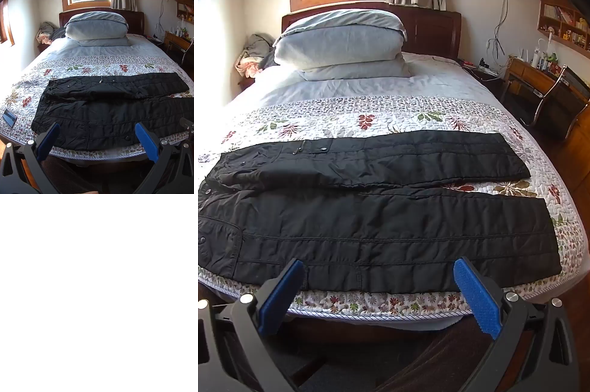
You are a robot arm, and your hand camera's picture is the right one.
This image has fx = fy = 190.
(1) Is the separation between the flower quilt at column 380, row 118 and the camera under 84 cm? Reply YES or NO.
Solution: YES
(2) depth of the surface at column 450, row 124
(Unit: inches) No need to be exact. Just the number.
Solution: 23
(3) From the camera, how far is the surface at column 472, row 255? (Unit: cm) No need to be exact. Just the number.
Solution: 29
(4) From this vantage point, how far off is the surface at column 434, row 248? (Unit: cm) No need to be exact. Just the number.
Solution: 30
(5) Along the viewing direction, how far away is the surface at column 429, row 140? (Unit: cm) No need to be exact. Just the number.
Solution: 48
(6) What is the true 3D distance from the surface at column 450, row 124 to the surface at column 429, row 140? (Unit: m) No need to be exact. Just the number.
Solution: 0.18
